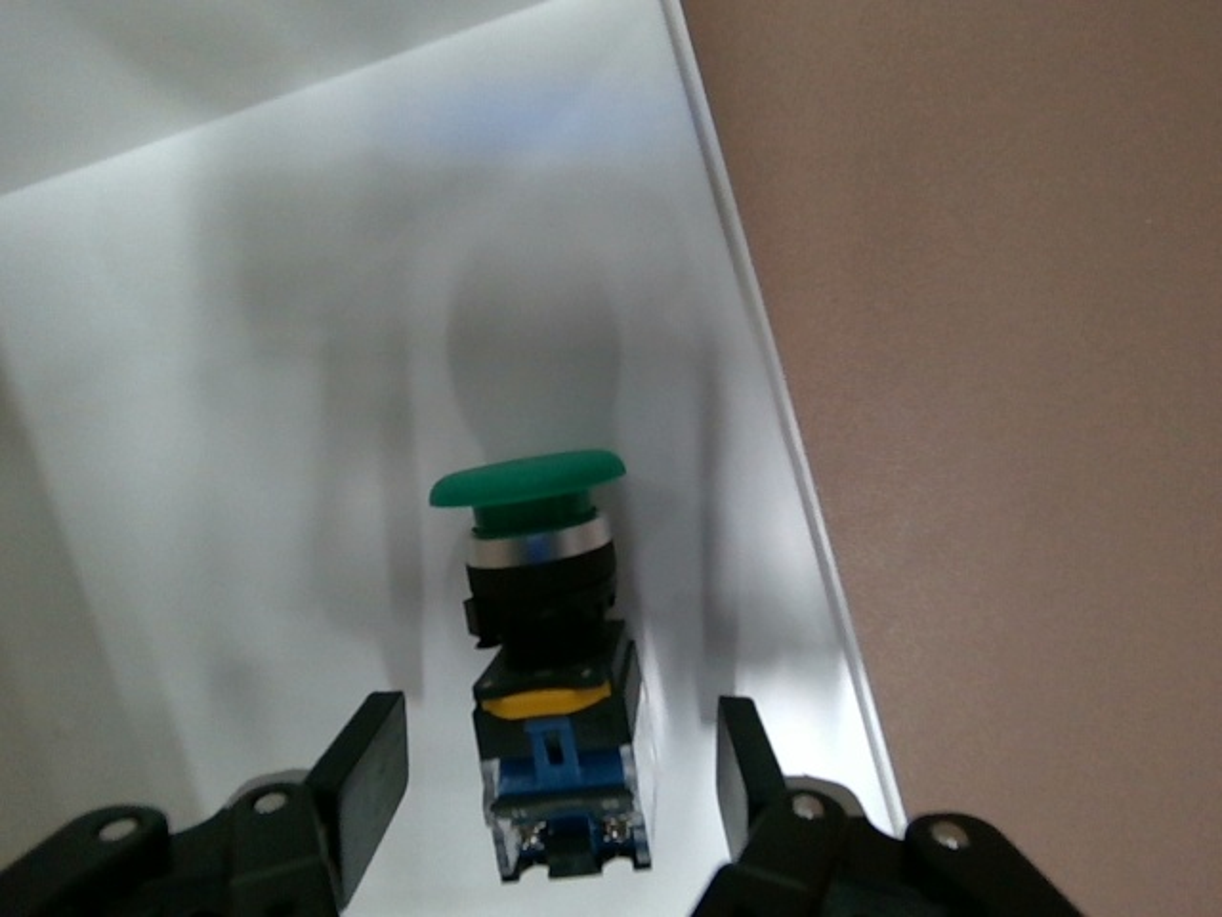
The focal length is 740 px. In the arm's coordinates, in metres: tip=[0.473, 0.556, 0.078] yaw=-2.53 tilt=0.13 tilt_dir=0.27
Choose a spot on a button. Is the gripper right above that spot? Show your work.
Button: pixel (539, 640)
Where the gripper would land: (567, 730)
Error right in the image: about -0.001 m
Error up in the image: about 0.026 m
Image right, in the arm's axes = (cos(yaw), sin(yaw)) = (cos(-2.53), sin(-2.53)) = (-0.819, -0.574)
Image up, in the arm's axes = (-sin(yaw), cos(yaw)) = (0.574, -0.819)
Move = error right * image right + error up * image up = -0.001 * (-0.819, -0.574) + 0.026 * (0.574, -0.819) = (0.016, -0.021) m
Goal = tip + move = (0.473, 0.556) + (0.016, -0.021) = (0.489, 0.535) m
Distance to move = sqrt(0.016^2 + (-0.021)^2) = 0.026 m
Lined up (within 0.02 m)? 0.026 >= 0.02, so no
